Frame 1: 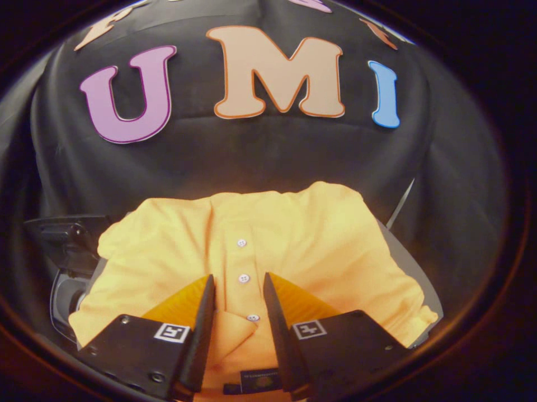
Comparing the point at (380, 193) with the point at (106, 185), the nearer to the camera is the point at (106, 185).
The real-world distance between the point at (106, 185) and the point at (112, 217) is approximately 0.154 m.
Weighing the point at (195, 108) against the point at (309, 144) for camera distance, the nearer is the point at (195, 108).
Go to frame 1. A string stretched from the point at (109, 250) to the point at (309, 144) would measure 0.489 m.
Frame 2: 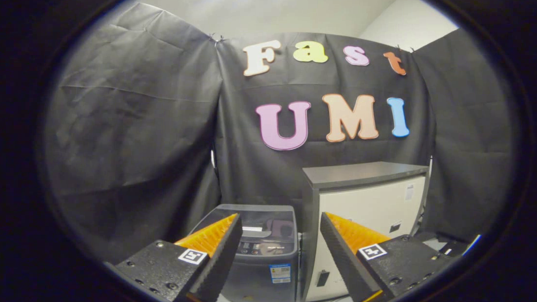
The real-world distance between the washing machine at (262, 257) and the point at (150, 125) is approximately 0.606 m.
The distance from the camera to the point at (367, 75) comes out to 0.697 m.
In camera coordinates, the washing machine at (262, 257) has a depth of 0.339 m.
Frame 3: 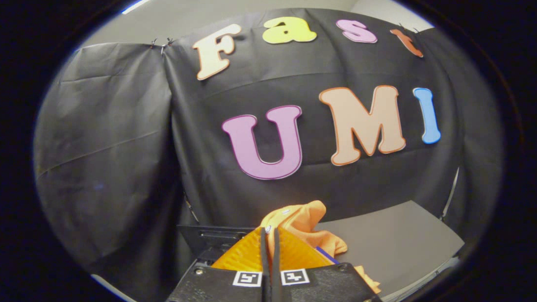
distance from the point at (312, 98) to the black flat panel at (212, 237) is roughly 0.633 m
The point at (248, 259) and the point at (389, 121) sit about 0.641 m from each other.
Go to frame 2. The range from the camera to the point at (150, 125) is 0.459 m.
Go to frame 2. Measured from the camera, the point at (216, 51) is 0.815 m away.
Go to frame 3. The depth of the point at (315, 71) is 0.504 m.
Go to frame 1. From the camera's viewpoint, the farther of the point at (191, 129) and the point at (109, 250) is the point at (191, 129).
